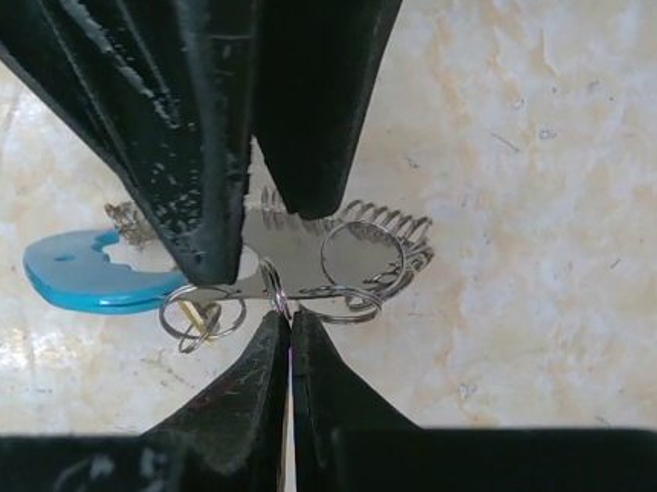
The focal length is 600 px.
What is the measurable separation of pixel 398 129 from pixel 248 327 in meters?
0.133

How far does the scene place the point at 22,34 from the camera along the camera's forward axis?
101mm

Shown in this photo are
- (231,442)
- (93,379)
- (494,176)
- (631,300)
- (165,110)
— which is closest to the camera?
(231,442)

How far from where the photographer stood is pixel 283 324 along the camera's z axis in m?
0.133

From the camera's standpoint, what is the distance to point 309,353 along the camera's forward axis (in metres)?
0.110

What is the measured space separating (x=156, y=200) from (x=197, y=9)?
4.4cm

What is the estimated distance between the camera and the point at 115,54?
9.2cm

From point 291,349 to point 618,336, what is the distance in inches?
12.28

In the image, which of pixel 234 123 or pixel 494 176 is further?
pixel 494 176

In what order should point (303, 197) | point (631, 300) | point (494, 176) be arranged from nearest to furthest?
point (303, 197)
point (494, 176)
point (631, 300)

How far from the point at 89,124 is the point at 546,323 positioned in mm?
313

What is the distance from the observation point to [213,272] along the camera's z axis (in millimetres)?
114

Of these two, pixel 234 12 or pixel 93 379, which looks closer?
pixel 234 12

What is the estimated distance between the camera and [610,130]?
1.137 ft

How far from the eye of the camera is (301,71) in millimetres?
118

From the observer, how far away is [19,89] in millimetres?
277

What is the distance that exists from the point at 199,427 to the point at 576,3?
0.333m

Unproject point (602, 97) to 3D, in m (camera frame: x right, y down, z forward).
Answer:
(0.155, -0.084, 0.342)

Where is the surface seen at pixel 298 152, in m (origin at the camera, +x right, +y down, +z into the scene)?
(-0.006, -0.020, 0.129)

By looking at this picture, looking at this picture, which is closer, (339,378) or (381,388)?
(339,378)

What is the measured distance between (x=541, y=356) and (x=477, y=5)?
0.673 feet

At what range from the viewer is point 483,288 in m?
0.347

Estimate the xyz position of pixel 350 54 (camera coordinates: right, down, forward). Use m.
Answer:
(0.004, -0.035, 0.110)
